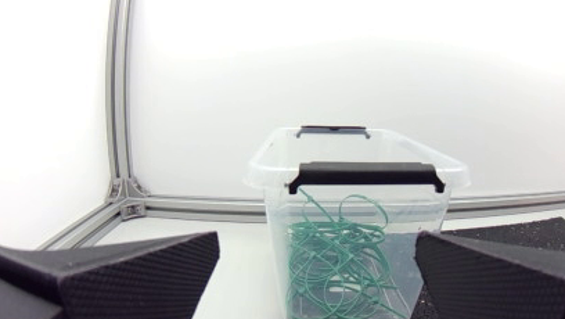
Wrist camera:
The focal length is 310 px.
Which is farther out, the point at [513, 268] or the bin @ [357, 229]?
I think the bin @ [357, 229].
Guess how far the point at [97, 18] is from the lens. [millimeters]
Looks like 503 mm.
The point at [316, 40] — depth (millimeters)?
575 mm.
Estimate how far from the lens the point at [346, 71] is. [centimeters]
About 58.5 cm from the camera.
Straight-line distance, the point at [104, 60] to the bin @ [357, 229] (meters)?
Looks like 0.595 m.
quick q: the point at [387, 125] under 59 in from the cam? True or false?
True
